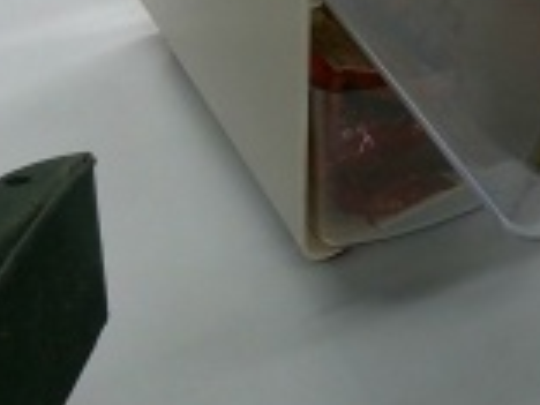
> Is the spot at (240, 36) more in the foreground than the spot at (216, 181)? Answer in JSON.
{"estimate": true}
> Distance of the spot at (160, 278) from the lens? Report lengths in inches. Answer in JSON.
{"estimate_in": 9.4}
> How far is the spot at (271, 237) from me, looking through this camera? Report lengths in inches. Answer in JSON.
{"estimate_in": 9.7}
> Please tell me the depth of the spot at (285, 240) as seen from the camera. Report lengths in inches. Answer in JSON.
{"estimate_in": 9.7}
